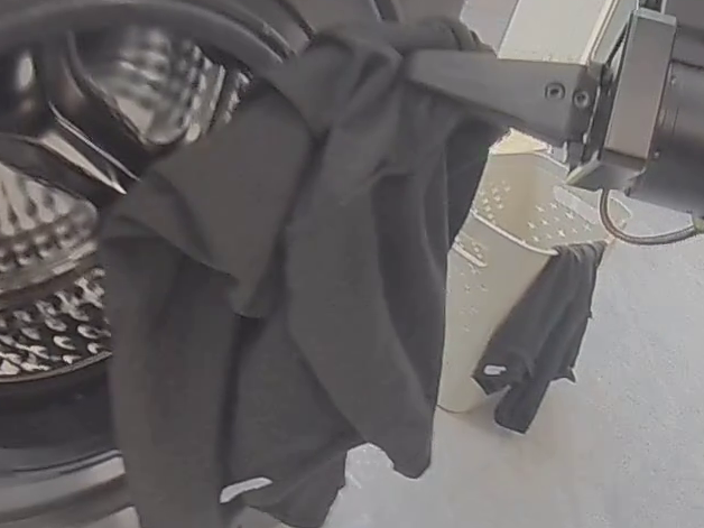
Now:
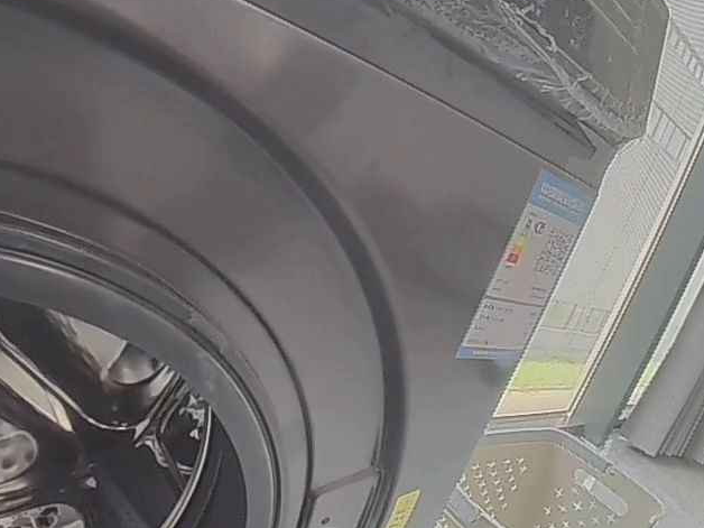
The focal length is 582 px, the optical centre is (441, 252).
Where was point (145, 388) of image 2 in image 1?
[180, 141]
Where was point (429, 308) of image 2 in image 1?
[422, 10]
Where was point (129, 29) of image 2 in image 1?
out of view
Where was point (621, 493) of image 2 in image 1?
[595, 207]
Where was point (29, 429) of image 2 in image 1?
[89, 198]
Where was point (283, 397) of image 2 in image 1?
hidden
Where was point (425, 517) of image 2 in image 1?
hidden
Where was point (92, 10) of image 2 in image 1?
out of view
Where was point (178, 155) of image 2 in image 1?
out of view
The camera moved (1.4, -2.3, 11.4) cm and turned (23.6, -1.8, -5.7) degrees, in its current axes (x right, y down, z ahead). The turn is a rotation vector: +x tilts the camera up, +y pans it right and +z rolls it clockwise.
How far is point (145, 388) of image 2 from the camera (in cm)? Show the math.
In image 1: (180, 141)
Lens distortion: too large to triangulate
Depth by eye: about 55.2 cm
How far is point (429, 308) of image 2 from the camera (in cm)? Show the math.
In image 1: (422, 10)
Lens distortion: too large to triangulate
Depth by eye: about 28.4 cm
